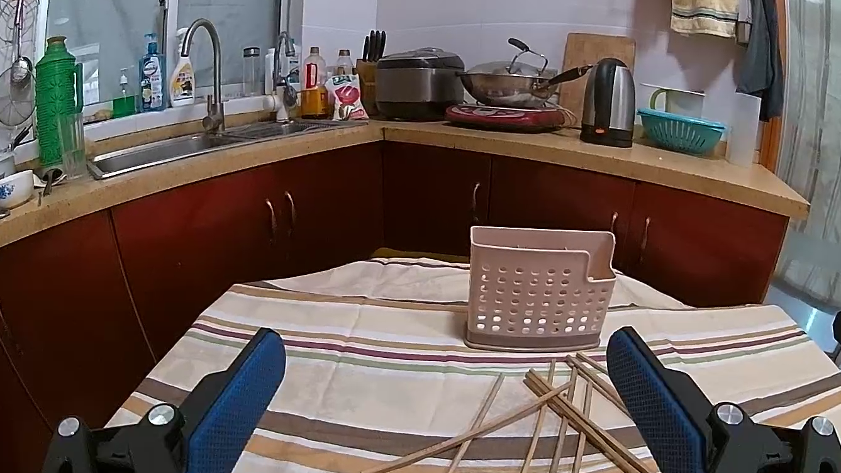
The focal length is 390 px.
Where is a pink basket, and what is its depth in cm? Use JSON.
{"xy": [541, 287], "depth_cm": 44.4}
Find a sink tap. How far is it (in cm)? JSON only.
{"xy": [213, 122], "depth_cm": 103.3}
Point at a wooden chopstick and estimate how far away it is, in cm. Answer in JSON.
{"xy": [500, 378], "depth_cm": 42.6}
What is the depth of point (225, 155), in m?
0.715
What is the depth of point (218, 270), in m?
0.743
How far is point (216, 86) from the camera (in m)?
1.031
